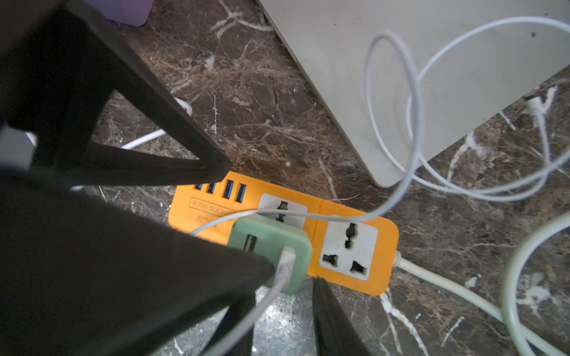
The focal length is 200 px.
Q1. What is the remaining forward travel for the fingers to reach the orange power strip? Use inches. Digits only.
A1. 2.3

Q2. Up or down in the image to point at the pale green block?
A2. up

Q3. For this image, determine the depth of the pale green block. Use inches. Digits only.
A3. 3.7

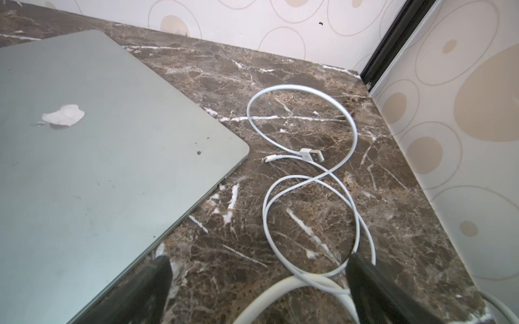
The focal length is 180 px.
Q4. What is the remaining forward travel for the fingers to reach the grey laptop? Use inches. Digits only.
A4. 2.4

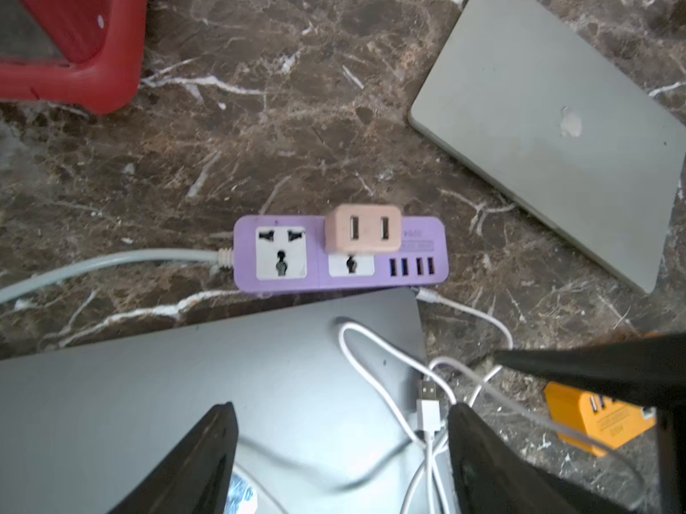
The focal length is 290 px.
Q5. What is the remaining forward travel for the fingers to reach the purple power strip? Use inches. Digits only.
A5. 5.3

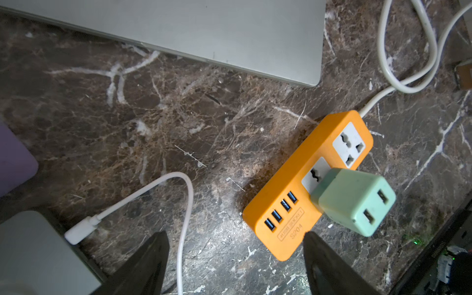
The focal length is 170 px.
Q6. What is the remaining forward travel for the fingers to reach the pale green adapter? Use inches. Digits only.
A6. 1.3

